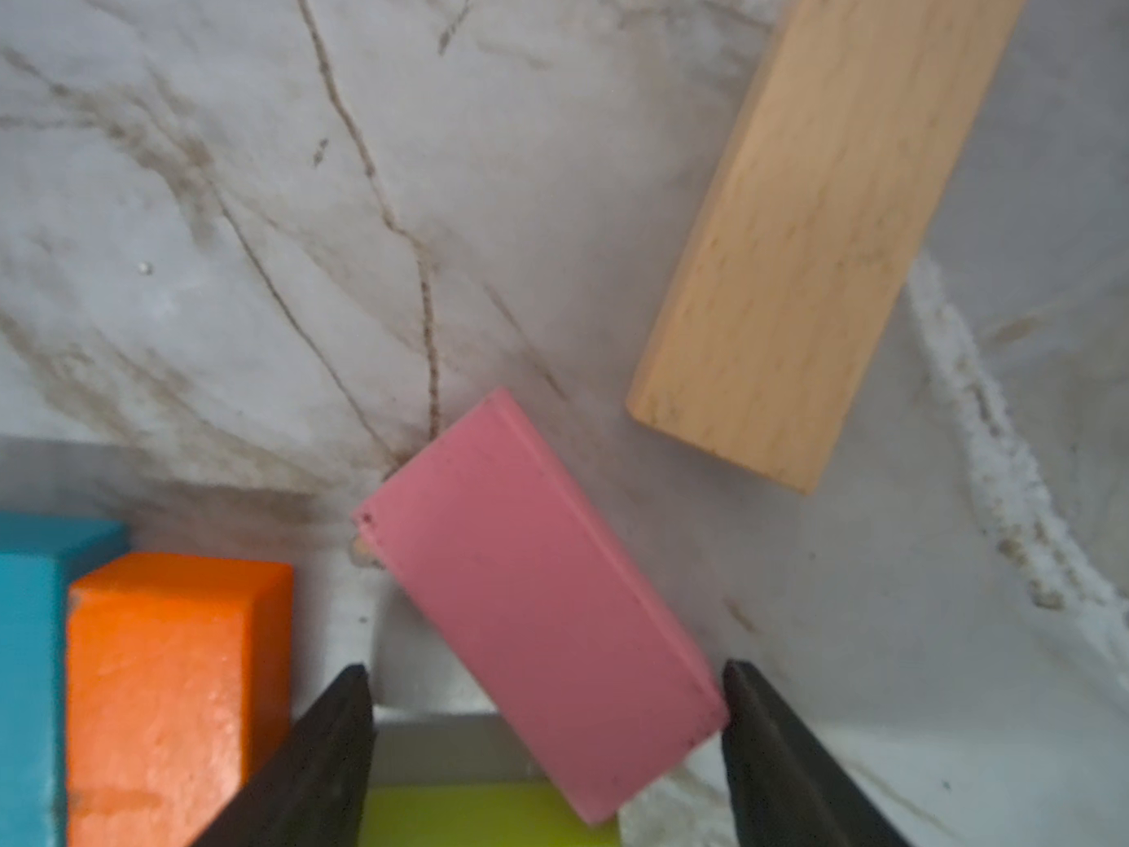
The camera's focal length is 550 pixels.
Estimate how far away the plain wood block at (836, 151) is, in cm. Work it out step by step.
Physical size ≈ 3.0 cm
Edge pixels: (741, 111), (941, 197)
Size in the image = √((941 − 741)² + (197 − 111)²) = 218 px
Depth = focal length × physical size / size in the image = 550 × 3.0 / 218 = 7.6 cm
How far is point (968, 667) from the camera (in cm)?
9.8
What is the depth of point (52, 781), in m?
0.086
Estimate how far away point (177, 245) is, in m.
0.094
